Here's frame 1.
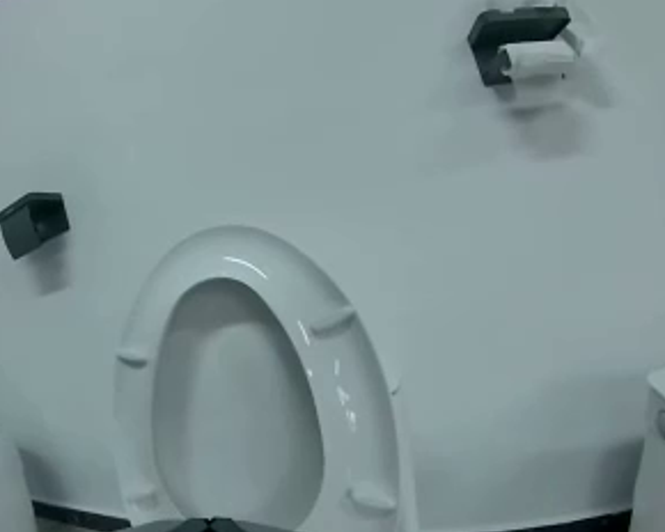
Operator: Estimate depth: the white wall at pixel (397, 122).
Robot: 0.671 m
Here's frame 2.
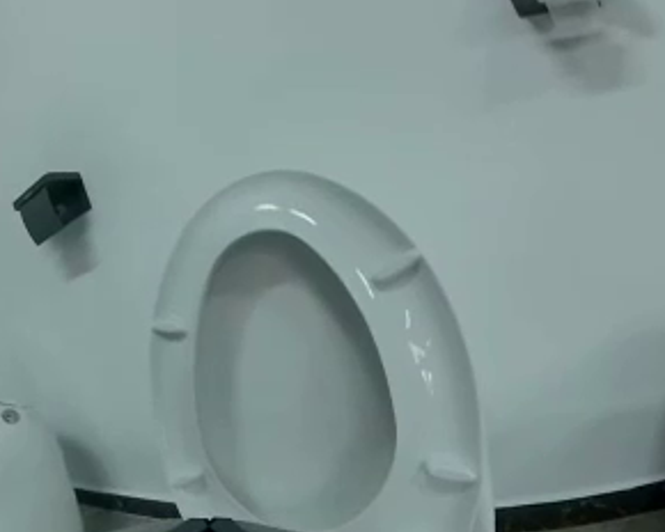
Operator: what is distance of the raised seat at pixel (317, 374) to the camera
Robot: 0.376 m
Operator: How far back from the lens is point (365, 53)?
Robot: 0.614 m
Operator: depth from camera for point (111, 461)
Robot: 0.854 m
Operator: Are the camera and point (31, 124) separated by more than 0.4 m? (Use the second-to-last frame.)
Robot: yep
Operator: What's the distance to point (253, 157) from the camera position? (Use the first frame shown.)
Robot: 0.692 m
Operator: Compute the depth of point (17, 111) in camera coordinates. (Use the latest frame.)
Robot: 0.715 m
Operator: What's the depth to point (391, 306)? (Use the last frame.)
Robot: 0.321 m
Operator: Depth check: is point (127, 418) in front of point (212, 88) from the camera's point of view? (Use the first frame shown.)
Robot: yep
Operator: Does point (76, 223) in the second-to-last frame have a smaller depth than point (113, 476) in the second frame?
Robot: yep
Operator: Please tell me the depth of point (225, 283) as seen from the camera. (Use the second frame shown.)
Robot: 0.375 m
